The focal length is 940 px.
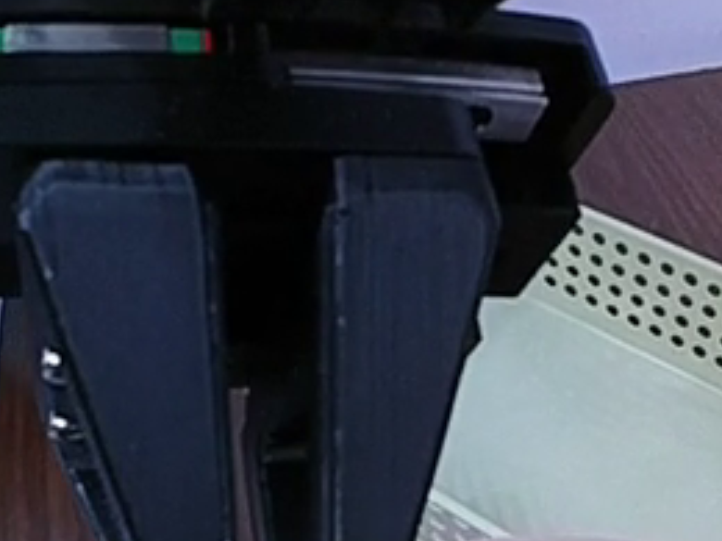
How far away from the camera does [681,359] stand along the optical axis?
0.534 meters

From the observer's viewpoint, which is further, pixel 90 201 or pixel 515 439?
pixel 515 439

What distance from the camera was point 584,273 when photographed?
552 mm

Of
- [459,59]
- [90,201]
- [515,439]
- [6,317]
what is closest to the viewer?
[90,201]

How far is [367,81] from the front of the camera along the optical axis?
0.115 meters

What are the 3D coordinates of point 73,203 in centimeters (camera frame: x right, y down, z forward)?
(-2.9, -0.7, 9.2)

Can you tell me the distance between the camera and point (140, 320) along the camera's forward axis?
0.092 m

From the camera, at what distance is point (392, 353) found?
99mm

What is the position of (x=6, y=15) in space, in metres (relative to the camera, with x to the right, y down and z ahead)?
(-0.040, -0.030, 0.102)

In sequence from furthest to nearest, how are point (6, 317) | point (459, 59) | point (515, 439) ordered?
point (6, 317) > point (515, 439) > point (459, 59)

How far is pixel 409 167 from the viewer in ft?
0.344

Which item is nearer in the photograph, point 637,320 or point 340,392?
point 340,392

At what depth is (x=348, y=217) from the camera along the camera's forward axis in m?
0.101

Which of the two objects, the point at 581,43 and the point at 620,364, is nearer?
the point at 581,43

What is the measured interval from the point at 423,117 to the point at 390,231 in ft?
0.053

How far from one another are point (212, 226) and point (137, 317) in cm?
1.2

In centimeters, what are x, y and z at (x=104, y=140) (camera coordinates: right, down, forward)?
(-2.7, -1.4, 9.6)

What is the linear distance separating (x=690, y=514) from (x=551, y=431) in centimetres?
9.3

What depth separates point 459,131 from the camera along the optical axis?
11.0 centimetres

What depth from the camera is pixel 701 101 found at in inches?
29.53

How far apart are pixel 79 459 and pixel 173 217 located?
1.96 inches

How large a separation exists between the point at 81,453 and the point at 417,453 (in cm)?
5.3
